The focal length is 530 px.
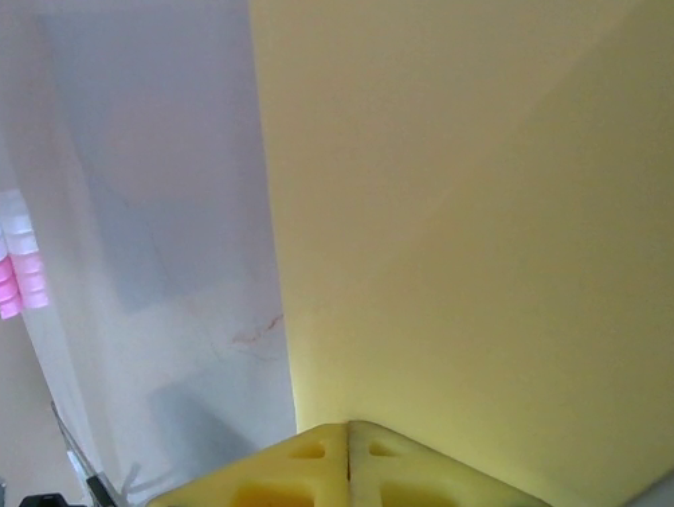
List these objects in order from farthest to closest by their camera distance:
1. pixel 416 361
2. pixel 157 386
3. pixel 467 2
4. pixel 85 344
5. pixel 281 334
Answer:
1. pixel 85 344
2. pixel 157 386
3. pixel 281 334
4. pixel 416 361
5. pixel 467 2

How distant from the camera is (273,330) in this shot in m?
0.109

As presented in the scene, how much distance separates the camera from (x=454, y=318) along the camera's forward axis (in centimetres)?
6.7

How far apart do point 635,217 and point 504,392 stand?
0.090ft

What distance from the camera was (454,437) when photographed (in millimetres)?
73

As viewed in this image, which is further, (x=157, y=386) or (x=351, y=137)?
(x=157, y=386)

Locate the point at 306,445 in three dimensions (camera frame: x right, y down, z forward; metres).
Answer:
(-0.005, 0.030, 0.082)

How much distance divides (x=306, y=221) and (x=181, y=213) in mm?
54

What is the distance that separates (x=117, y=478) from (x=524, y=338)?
417mm

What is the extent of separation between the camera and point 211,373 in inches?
5.83

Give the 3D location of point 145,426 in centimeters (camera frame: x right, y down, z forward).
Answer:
(-9.0, 8.1, 24.5)

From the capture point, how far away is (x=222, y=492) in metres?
0.068

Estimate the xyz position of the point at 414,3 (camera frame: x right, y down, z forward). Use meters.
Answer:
(0.008, -0.027, 0.057)

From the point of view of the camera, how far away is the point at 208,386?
15.3 cm

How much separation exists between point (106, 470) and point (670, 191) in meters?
0.492

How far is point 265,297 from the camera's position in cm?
10.7

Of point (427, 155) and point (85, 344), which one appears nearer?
point (427, 155)

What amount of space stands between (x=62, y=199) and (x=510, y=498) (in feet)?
0.755

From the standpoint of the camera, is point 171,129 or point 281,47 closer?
point 281,47

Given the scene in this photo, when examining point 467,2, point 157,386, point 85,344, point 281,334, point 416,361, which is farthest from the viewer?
point 85,344

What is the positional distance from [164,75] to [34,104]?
145 mm

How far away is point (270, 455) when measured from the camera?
0.256 feet

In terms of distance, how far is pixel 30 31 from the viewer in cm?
19.1
